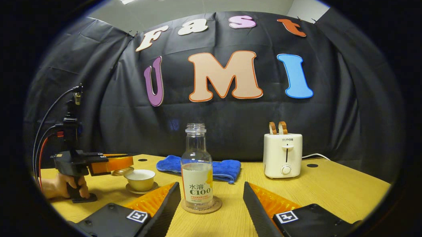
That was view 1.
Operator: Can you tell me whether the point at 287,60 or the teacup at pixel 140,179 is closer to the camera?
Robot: teacup at pixel 140,179
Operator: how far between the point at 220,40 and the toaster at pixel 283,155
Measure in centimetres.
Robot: 89
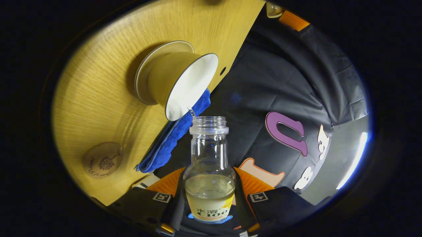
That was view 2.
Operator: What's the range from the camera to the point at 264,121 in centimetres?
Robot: 53
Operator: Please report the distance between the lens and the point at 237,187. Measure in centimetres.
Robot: 8
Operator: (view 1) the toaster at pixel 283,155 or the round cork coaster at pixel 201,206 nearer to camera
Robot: round cork coaster
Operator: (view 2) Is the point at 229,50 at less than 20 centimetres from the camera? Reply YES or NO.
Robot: NO
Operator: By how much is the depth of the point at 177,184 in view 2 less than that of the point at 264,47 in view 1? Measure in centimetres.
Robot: 58
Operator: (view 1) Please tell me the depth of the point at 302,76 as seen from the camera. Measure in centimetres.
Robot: 59
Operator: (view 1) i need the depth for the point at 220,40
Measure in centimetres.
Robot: 75
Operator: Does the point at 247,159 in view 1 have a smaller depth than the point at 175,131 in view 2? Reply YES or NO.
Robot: NO
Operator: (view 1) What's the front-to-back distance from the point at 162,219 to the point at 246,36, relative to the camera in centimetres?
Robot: 64
